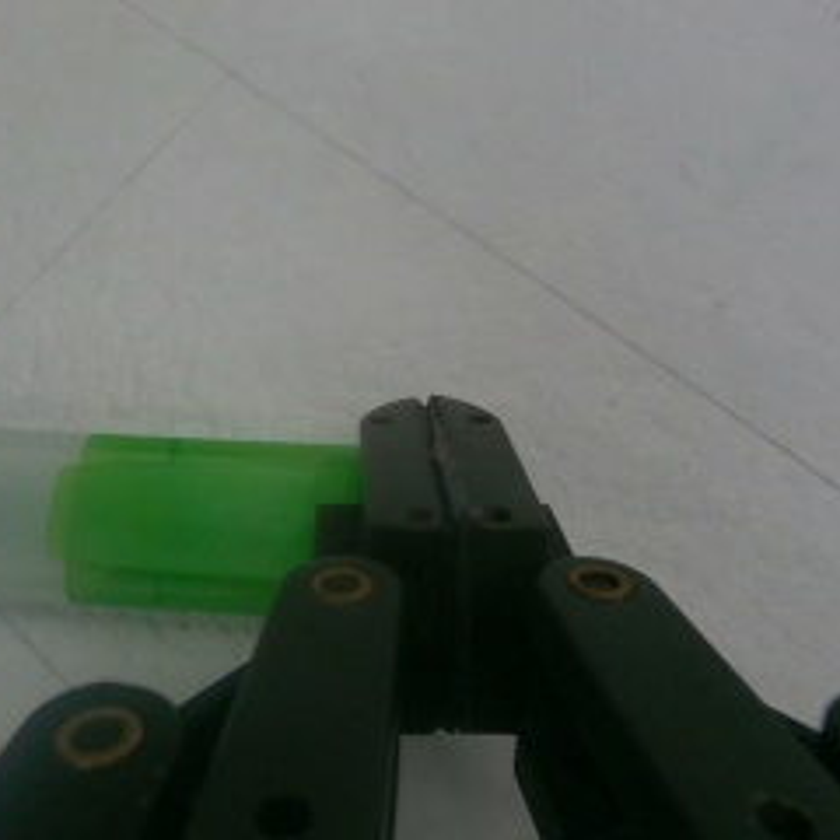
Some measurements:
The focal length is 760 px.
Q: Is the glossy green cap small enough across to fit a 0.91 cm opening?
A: No
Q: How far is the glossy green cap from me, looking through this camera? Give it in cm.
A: 8.8 cm
